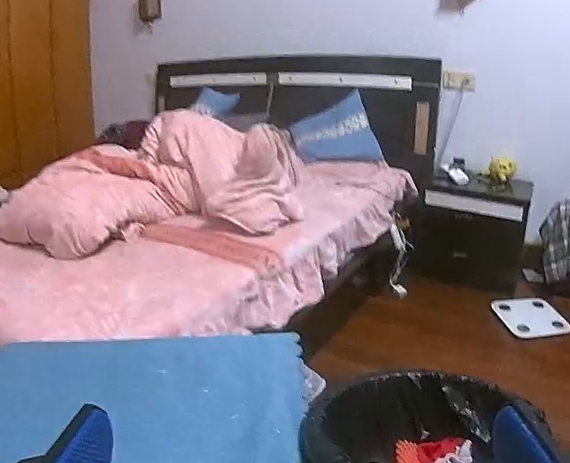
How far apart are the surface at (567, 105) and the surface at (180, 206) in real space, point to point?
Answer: Roughly 1.85 m
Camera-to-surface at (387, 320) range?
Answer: Roughly 1.87 m
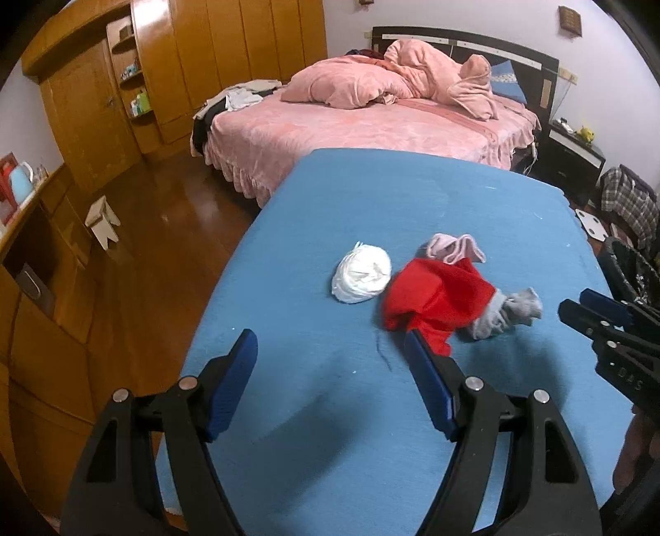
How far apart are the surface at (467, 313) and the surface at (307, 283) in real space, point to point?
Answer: Roughly 0.16 m
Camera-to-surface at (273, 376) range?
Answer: Roughly 0.21 m
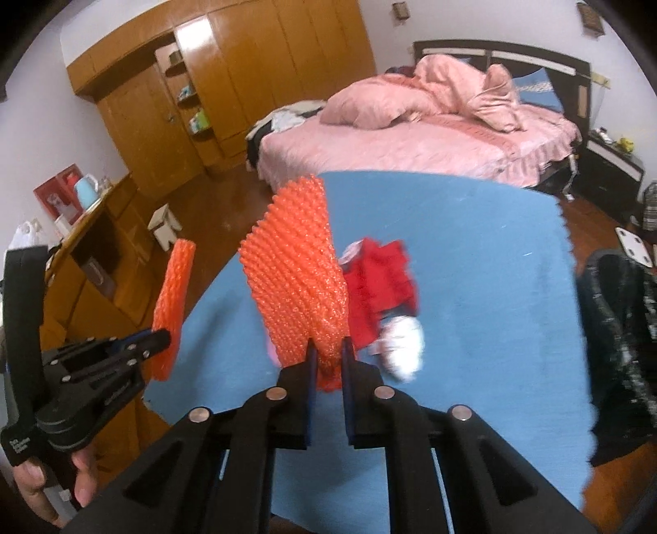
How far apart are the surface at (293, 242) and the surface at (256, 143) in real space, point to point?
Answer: Roughly 1.62 m
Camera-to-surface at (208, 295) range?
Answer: Roughly 0.40 m
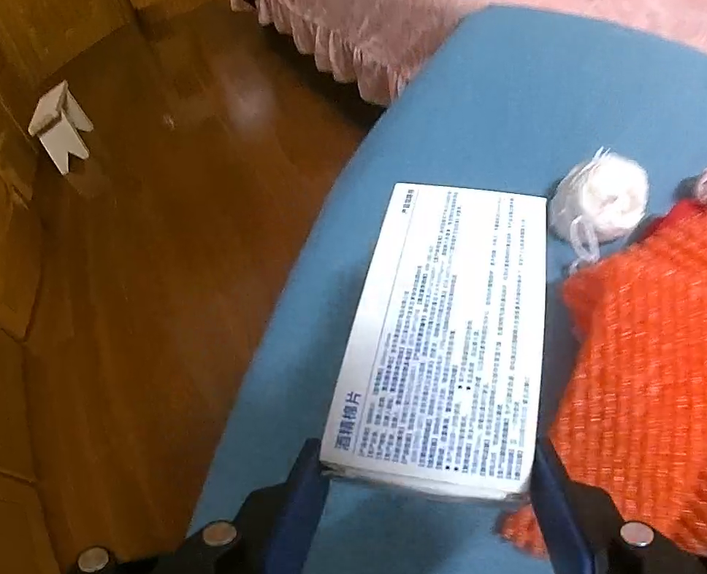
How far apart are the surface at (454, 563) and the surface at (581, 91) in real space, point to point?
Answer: Roughly 0.37 m
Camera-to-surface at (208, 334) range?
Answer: Roughly 0.90 m
